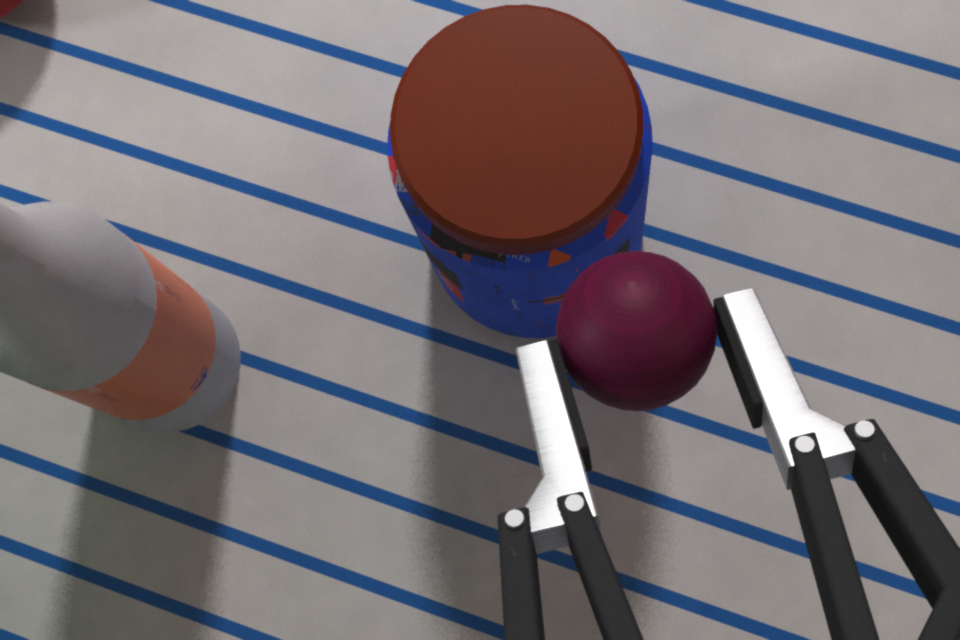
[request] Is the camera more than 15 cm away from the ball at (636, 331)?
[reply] yes
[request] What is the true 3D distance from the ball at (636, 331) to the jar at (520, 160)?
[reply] 10.9 cm
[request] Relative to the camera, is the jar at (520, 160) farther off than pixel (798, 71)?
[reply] no
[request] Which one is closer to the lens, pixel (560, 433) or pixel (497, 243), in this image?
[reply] pixel (560, 433)
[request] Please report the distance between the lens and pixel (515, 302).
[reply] 51.2 cm
